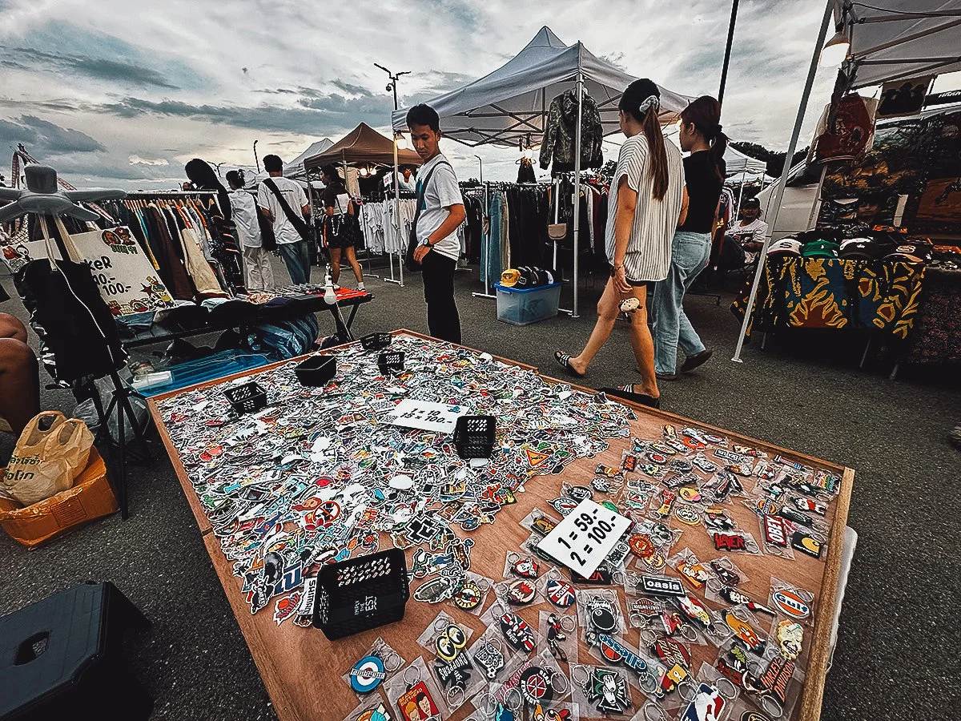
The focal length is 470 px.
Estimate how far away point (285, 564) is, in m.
1.050
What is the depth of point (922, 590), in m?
1.442
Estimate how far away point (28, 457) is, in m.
1.693
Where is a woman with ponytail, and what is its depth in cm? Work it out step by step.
Pixel: (638, 235)
Endpoints: (621, 393), (653, 85)
Span in the image = sqrt((653 - 621)^2 + (393 - 85)^2) = 310 px
True span: about 148.4 cm
Depth = focal length * true span / span in the image = 470 * 148.4 / 310 = 225.0 cm
